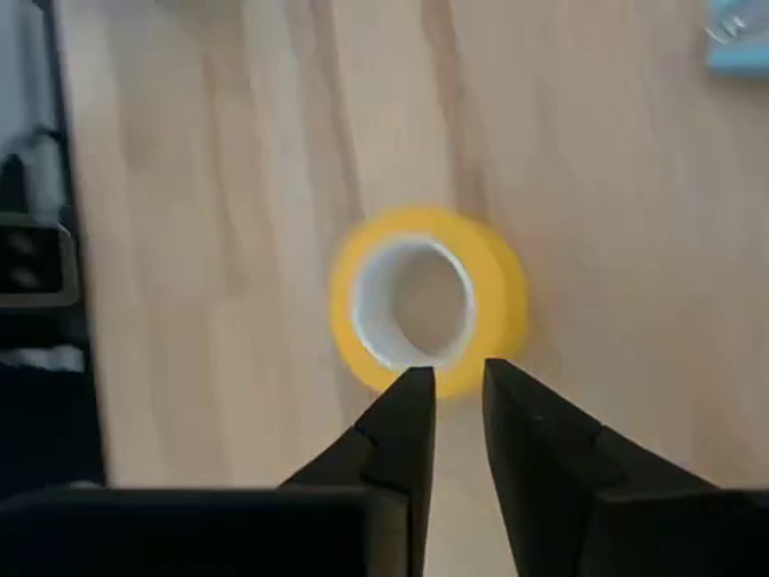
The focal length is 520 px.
end effector to the yellow tape roll at pixel (428, 310) axial:
0.073 m
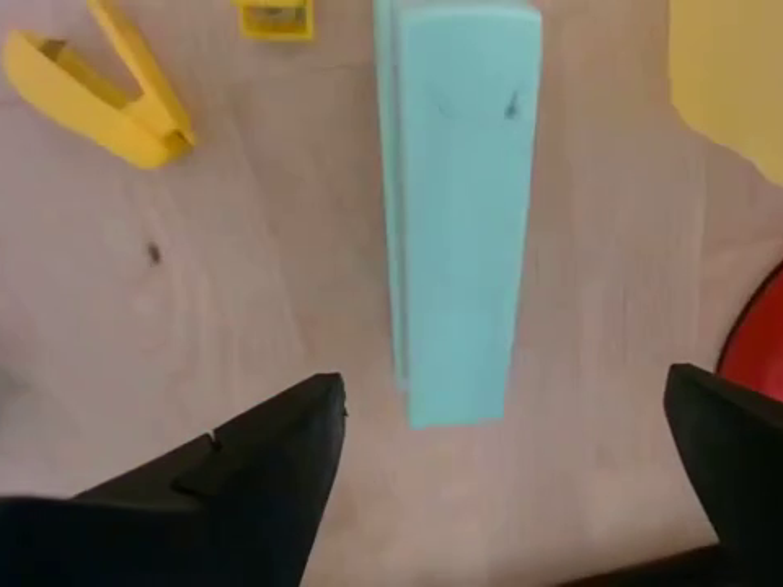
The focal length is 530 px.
end effector to the stapler at pixel (455, 194) axial:
0.019 m
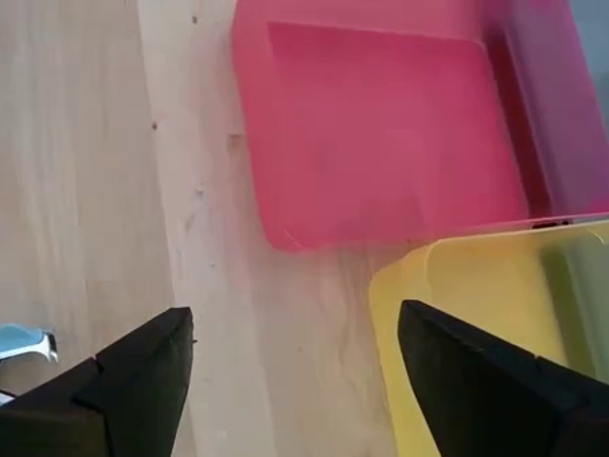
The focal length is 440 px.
end effector to the pink bin at pixel (413, 122) axial:
0.254 m
